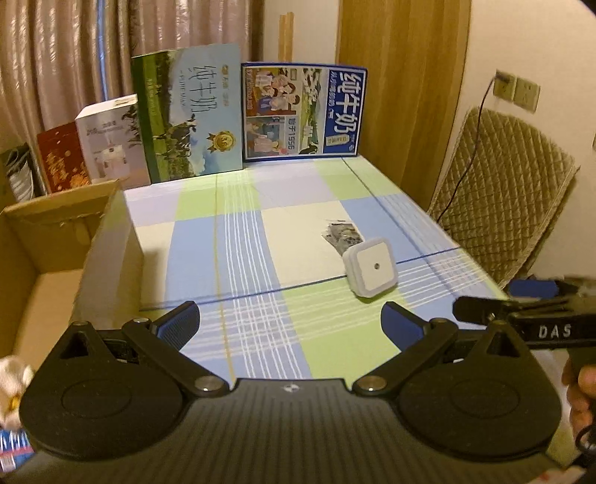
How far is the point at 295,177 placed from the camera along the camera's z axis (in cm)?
56.6

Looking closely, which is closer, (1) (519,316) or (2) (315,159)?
(1) (519,316)

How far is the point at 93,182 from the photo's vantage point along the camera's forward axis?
1.549ft

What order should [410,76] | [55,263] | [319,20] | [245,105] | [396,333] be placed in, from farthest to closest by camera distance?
[410,76], [319,20], [245,105], [55,263], [396,333]

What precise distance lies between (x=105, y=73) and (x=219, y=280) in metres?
1.331

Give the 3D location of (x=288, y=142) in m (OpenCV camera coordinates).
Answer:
(-0.006, -0.213, 0.609)

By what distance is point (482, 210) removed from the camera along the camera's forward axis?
0.722 m

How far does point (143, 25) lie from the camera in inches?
35.50

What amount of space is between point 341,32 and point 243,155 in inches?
15.97

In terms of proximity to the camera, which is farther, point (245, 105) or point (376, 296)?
point (245, 105)

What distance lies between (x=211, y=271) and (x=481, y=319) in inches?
12.32

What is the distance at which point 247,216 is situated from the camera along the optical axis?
0.455 metres

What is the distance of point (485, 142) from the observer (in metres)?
0.669

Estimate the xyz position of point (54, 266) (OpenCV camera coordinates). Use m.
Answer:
(-0.363, 0.046, 0.309)

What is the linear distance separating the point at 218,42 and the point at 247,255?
129.6 centimetres

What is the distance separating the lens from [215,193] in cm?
51.0

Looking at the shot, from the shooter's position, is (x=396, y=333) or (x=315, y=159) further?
(x=315, y=159)

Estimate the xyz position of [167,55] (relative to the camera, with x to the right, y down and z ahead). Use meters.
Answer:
(-0.219, -0.321, 0.382)

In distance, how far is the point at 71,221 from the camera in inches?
11.11

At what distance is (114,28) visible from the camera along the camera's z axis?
83.2 cm

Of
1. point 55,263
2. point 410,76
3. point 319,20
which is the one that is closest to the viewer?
point 55,263

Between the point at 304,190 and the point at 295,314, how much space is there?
0.284 metres

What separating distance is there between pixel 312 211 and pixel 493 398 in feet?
1.436
